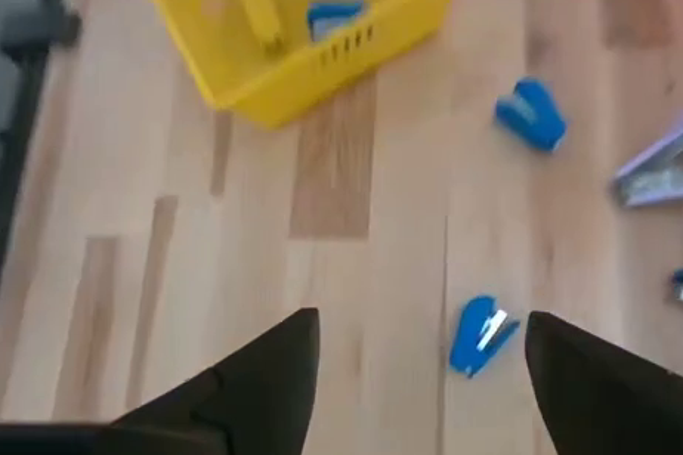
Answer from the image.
Would the NumPy slice img[:, :img.shape[1] // 2] include the blue stapler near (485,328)?
Answer: no
Is the blue stapler lost if only the left half of the frame is kept?
Answer: yes
